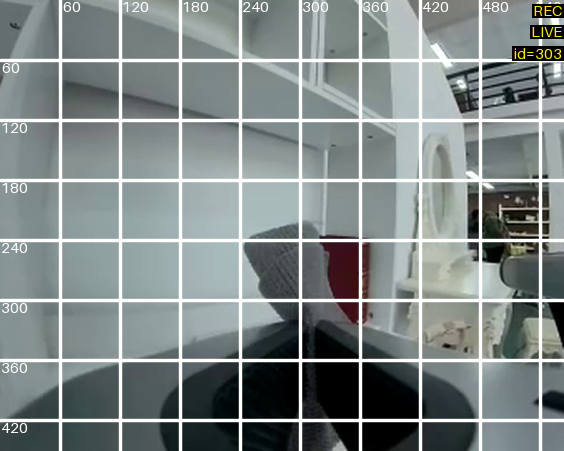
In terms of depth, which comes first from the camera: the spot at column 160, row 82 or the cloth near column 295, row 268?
cloth near column 295, row 268

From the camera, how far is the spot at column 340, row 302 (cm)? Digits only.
66

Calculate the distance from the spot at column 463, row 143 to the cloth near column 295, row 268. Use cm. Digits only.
251

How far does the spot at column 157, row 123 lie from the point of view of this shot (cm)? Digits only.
48

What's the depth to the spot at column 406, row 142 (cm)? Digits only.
114

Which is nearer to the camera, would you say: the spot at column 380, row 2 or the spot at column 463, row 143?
spot at column 380, row 2

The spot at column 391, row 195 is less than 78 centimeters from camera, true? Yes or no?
Yes.

